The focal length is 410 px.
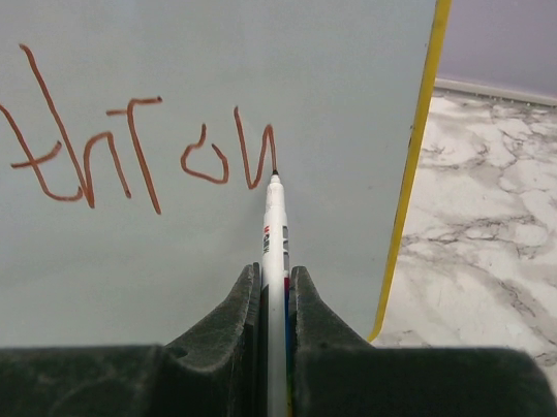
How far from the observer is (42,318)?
229mm

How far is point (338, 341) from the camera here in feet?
0.264

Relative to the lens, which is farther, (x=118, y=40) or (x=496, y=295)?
(x=496, y=295)

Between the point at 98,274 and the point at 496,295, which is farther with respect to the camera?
the point at 496,295

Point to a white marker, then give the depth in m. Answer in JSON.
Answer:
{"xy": [272, 242], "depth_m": 0.156}

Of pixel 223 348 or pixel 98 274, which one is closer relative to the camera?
pixel 223 348

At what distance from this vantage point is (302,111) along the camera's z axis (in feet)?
0.583

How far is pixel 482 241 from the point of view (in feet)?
1.284

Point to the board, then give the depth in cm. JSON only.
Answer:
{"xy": [326, 66], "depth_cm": 16.7}

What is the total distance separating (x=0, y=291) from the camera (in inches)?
8.34

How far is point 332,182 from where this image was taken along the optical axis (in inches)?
7.92

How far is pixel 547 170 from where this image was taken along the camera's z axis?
1.487 feet

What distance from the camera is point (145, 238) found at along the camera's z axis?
20.8 cm

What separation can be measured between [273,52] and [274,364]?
117 mm

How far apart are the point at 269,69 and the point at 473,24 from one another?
44.5 centimetres

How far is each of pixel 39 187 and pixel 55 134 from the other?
2.8 centimetres

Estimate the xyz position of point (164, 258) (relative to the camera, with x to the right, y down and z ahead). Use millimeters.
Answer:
(-60, 27, 217)

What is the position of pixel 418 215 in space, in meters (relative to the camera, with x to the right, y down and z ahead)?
(0.143, 0.007, 0.408)

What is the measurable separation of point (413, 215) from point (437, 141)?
119 millimetres
